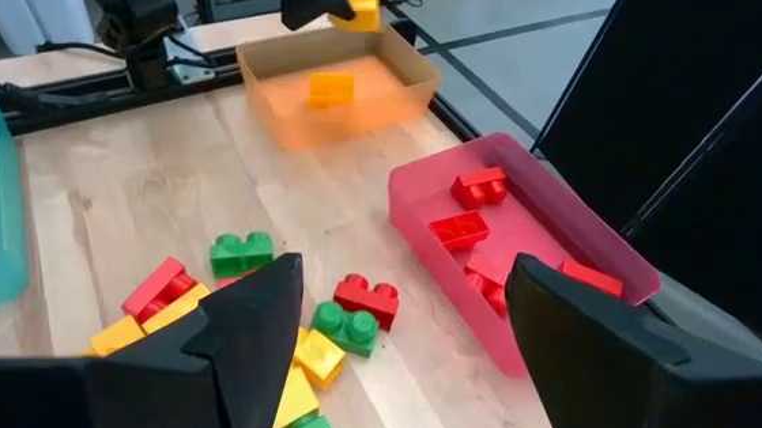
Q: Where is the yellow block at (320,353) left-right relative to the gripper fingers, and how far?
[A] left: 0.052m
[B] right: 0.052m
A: [A] left: 0.052m
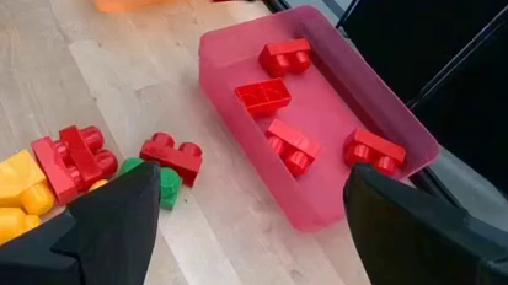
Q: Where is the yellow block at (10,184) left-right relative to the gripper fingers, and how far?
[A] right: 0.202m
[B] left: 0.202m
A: [B] left: 0.202m
